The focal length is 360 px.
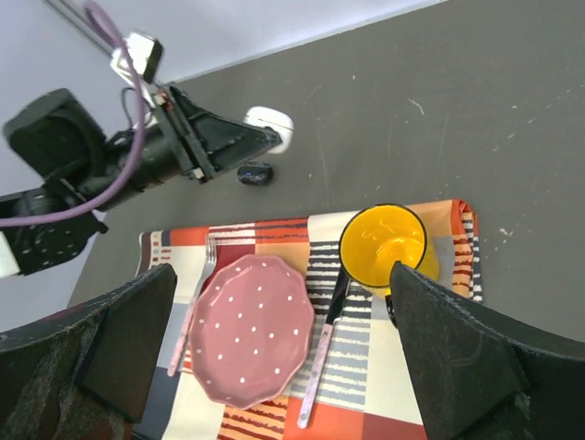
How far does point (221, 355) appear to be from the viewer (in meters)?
0.48

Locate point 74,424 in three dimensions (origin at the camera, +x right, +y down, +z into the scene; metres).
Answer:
(-0.048, 0.045, 0.078)

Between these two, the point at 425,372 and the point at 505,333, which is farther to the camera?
the point at 425,372

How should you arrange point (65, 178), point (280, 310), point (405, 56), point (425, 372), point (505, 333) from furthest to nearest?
point (405, 56)
point (280, 310)
point (65, 178)
point (425, 372)
point (505, 333)

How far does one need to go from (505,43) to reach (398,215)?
0.31 m

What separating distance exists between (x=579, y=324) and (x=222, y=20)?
30.18 inches

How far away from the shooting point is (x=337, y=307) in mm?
434

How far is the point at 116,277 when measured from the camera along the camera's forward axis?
69.1cm

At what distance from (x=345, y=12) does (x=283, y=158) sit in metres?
0.31

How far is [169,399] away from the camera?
0.51 m

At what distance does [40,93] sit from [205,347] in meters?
0.64

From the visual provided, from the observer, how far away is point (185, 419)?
480mm

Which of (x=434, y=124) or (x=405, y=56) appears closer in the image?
(x=434, y=124)

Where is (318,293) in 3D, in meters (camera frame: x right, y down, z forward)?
(0.033, 0.093, 0.460)

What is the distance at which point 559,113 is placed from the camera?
0.41 metres

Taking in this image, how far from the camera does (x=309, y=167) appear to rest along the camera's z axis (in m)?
0.56

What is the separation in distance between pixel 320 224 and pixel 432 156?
0.17 m

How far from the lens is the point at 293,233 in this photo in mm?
506

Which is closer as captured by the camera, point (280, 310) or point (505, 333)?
point (505, 333)

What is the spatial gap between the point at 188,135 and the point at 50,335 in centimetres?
30.1

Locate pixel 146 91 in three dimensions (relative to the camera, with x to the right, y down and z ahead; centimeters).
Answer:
(-14.2, -12.5, 35.0)

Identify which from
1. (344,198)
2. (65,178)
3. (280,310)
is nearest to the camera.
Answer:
(65,178)

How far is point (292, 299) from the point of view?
465mm
